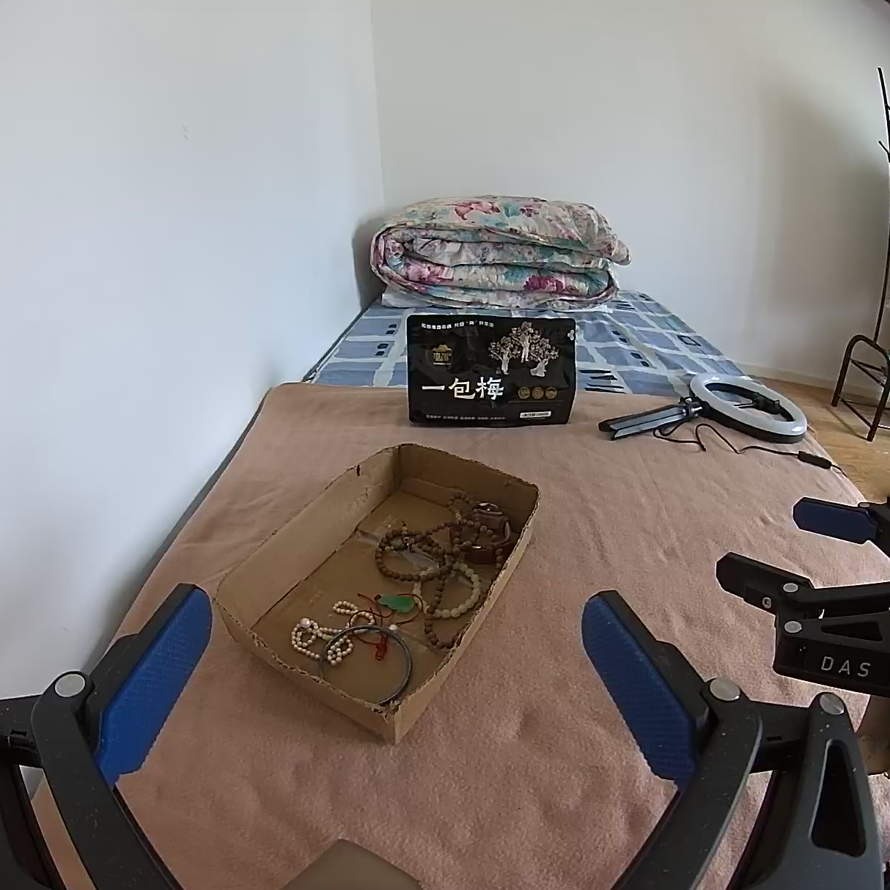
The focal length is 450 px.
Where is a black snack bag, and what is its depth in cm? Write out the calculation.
Location: (490, 371)
Opposite edges: (491, 312), (491, 426)
Apparent size = 426 − 312 = 114 px
Physical size ≈ 15.6 cm
Depth = focal length × physical size ÷ apparent size = 450 × 15.6 ÷ 114 = 61.6 cm
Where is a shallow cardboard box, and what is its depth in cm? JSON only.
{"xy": [274, 558], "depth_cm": 36.6}
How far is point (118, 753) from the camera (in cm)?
6.1
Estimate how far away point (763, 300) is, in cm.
138.4
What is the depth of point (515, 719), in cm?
28.0
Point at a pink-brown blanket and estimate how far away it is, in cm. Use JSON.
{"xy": [611, 514], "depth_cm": 45.2}
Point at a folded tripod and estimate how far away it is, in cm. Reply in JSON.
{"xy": [652, 419], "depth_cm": 58.8}
